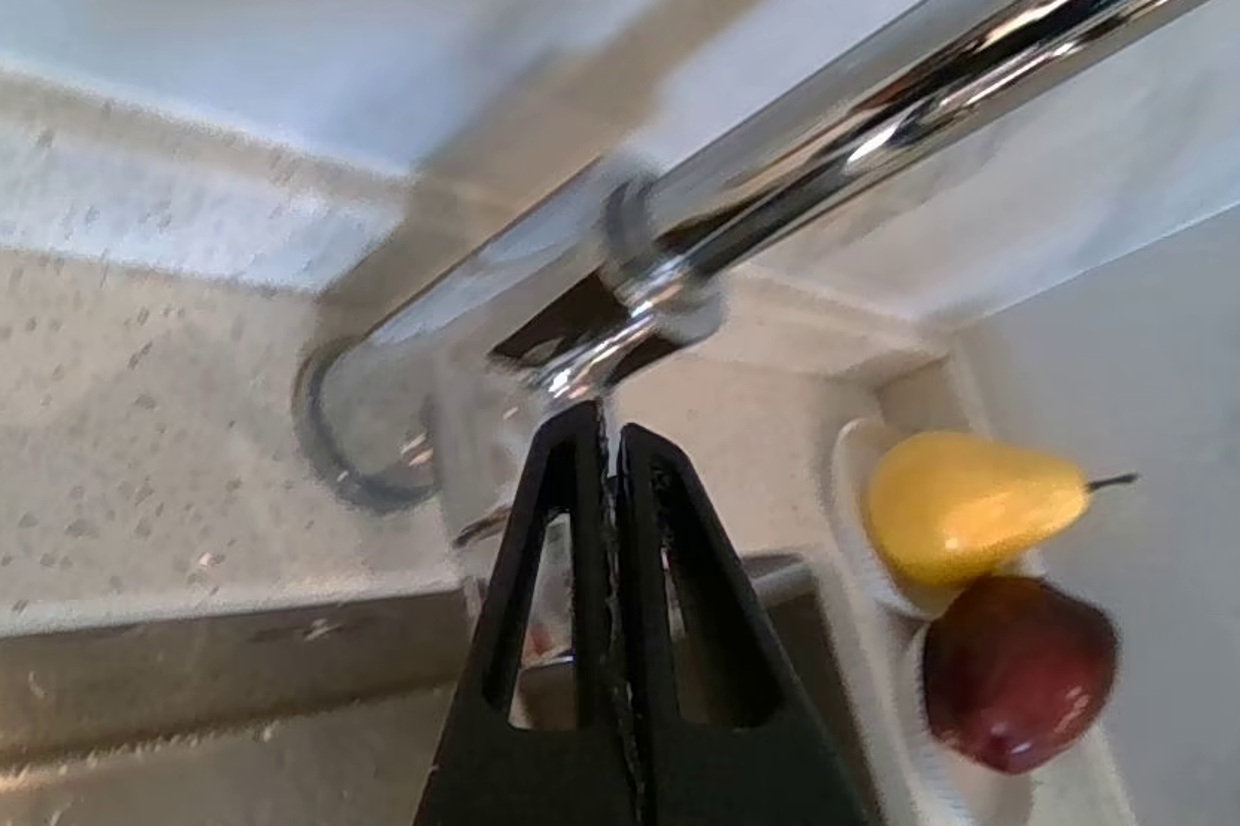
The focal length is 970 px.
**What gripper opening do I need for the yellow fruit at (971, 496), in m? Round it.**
0.08m

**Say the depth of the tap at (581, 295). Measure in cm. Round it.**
21cm

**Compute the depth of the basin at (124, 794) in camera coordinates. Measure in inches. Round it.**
16in

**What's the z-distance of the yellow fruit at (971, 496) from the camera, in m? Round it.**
0.43m

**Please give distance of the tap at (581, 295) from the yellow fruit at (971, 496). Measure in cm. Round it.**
30cm

